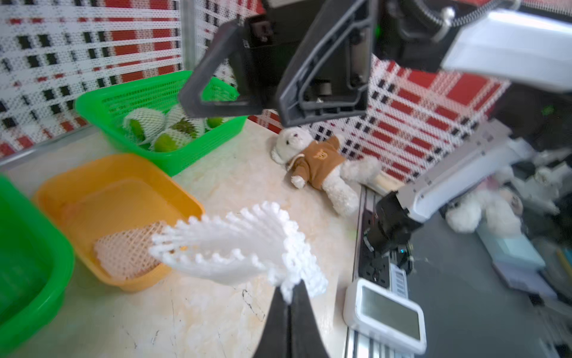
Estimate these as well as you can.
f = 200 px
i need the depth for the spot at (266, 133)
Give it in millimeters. 713 millimeters
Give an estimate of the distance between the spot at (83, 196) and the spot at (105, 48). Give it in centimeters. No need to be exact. 37 centimeters
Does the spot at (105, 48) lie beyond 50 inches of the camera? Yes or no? No
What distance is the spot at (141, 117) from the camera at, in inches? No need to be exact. 18 inches
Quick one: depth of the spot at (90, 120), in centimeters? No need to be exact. 40 centimeters
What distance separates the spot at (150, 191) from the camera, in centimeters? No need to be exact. 43 centimeters
